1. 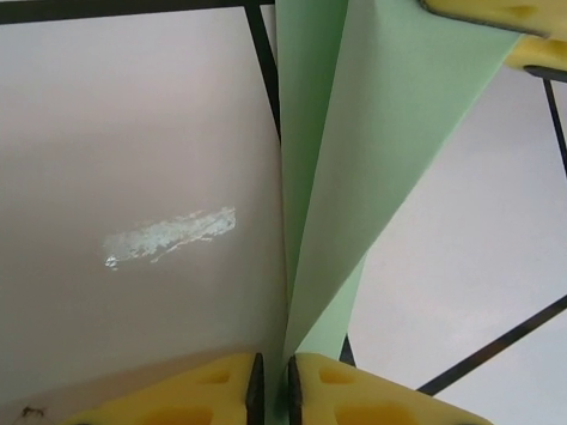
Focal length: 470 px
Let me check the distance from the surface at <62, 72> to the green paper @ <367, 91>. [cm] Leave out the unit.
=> 5.5
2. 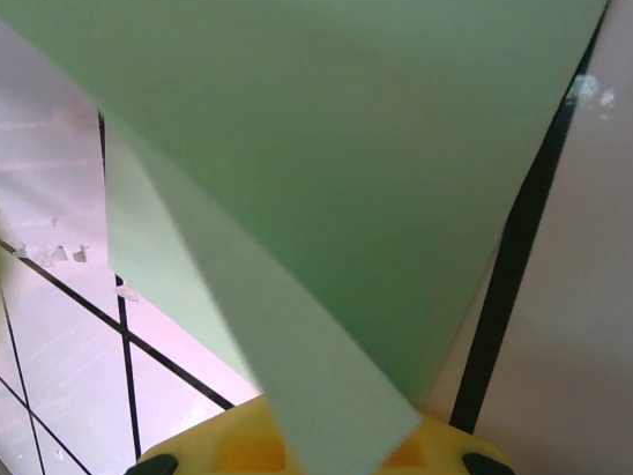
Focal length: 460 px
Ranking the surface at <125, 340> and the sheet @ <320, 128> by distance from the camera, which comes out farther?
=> surface at <125, 340>
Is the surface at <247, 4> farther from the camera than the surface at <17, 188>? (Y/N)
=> N.
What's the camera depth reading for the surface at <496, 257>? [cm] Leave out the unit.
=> 6.3
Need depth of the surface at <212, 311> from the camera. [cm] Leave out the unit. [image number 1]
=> 9.3
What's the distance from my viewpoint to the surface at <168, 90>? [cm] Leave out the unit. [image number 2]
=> 9.1
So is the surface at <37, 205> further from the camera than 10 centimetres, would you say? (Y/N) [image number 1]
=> N.
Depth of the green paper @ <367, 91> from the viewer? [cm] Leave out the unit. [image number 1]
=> 8.6
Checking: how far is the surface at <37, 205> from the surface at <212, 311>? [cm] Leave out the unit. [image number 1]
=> 3.7
